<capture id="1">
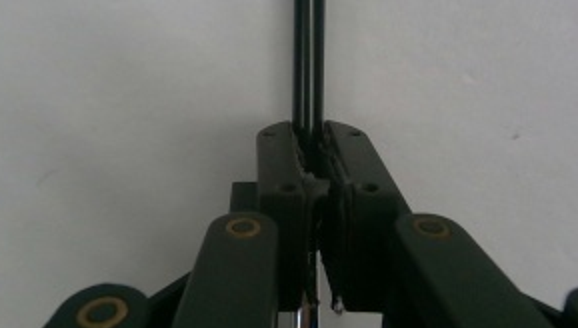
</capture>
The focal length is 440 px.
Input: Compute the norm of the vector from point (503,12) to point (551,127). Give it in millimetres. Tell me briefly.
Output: My estimate is 32 millimeters.
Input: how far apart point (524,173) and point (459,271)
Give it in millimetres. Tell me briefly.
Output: It's about 68 millimeters.
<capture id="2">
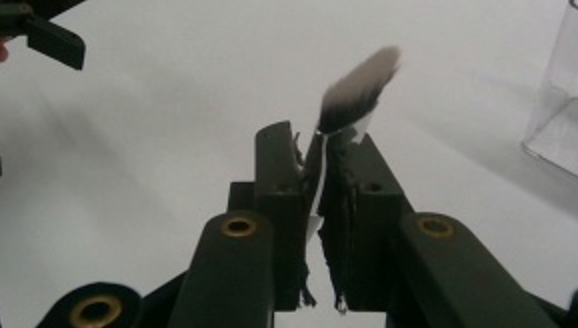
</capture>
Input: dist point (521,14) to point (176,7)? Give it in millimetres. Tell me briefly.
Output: My estimate is 316 millimeters.
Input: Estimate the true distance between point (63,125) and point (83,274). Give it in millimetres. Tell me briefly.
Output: About 149 millimeters.
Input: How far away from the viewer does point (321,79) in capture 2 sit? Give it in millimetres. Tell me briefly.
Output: Looks like 335 millimeters.
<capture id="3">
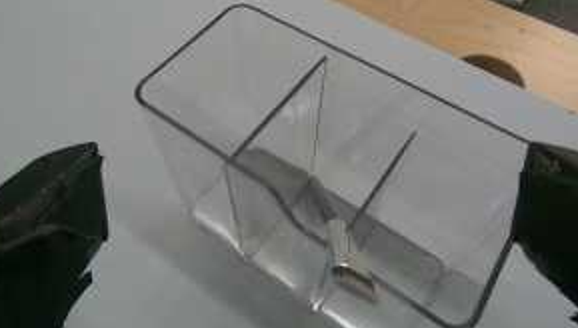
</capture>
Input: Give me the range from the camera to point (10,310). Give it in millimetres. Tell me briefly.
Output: Looks like 61 millimeters.
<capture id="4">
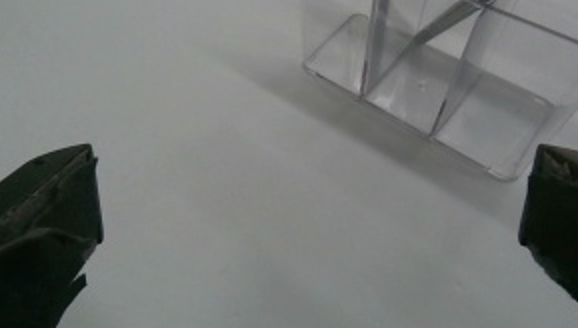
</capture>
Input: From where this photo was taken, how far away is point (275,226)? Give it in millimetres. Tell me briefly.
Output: The depth is 205 millimeters.
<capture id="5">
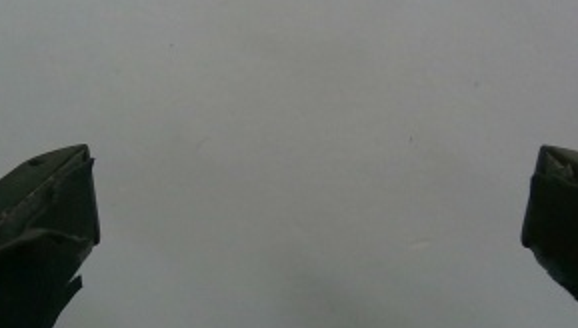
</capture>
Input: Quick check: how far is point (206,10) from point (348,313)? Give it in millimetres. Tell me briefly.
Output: I get 157 millimeters.
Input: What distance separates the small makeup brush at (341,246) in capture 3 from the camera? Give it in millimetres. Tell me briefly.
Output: Roughly 134 millimeters.
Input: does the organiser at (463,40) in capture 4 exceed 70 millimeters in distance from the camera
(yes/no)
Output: Yes.
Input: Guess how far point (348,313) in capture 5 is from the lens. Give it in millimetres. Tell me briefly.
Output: Its depth is about 157 millimeters.
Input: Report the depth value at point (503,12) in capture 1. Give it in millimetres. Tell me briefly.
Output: Depth: 112 millimeters.
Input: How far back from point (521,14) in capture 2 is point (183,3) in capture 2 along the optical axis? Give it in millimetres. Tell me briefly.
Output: 102 millimeters.
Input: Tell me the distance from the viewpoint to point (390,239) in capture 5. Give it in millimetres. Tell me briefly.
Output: Estimated at 168 millimeters.
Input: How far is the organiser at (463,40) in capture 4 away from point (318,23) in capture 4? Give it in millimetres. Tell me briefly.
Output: Somewhere around 74 millimeters.
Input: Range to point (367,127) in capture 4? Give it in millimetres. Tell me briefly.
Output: I'd estimate 230 millimeters.
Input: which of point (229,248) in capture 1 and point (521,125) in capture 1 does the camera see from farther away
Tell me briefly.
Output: The farther one is point (521,125) in capture 1.
